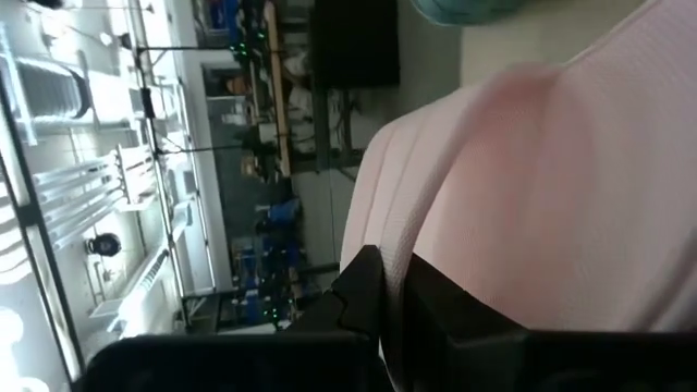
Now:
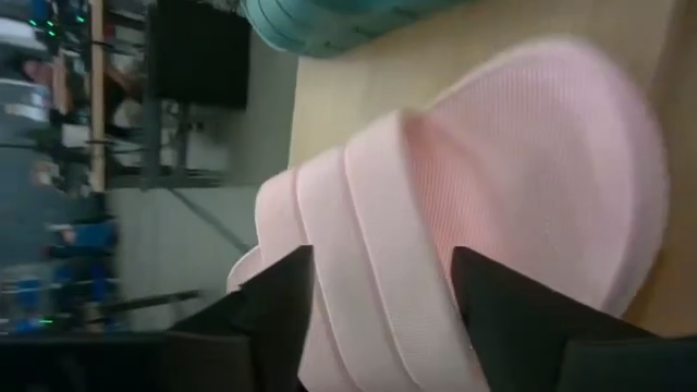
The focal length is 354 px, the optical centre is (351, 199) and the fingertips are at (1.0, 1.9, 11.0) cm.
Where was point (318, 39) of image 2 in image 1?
[484, 7]
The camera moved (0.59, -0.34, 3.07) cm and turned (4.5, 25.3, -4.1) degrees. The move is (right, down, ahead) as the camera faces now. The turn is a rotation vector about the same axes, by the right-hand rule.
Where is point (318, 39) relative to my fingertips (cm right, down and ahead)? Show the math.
Match in image 1: (484, 7)
Lens distortion: small
With the camera's turn undone = (484, 7) rotated by (-4.5, -25.3, 4.1) degrees = (331, 57)
Disparity in y = 57 - 39 = 18 px
Pixels from centre = 57 - 199 = -142 px
Depth = (focal length * move down - pixels from centre * move ahead) / disparity = (354 * (-0.34) - (-142) * 3.07) / 18 = (-120.36 - (-435.94)) / 18 = 315.58 / 18 = 17.5 cm
Right of the camera = (x - centre x) * depth / focal length = (318 - 351) * 17.5 / 354 = -1.6 cm
Down from the camera = (y - centre y) * depth / focal length = (39 - 199) * 17.5 / 354 = -7.9 cm
From the fingertips = (right, down, depth) - fingertips = (-1.6, -7.9, 17.5) - (1.0, 1.9, 11.0) = (-2.6, -9.8, 6.5) cm
Would closing now pinch that exact spot? no
